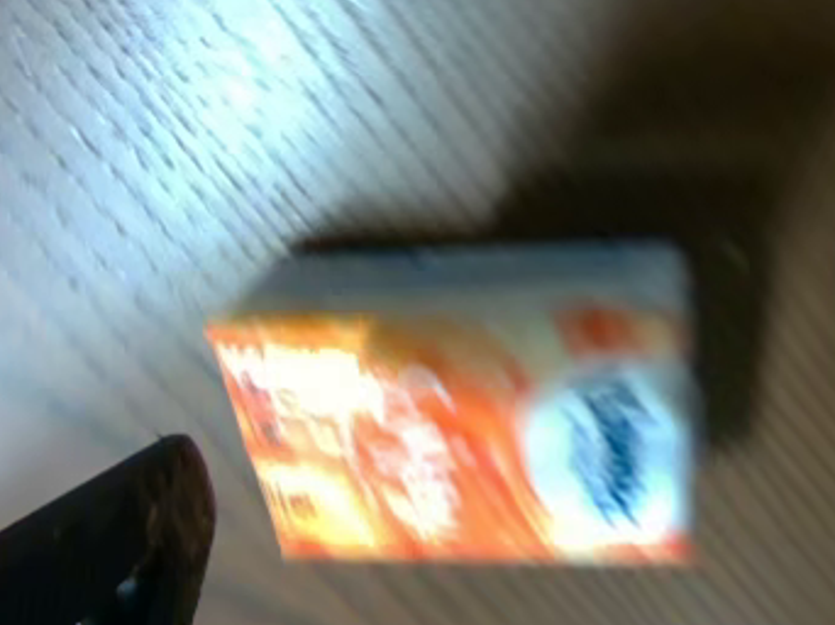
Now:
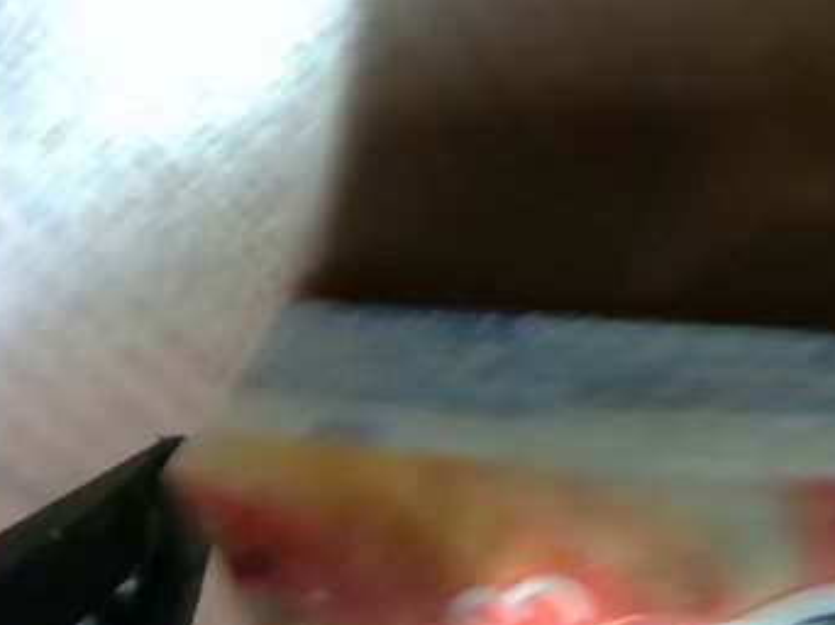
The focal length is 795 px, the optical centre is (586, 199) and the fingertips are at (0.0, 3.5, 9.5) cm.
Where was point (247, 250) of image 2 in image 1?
[271, 229]
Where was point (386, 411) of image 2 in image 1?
[329, 292]
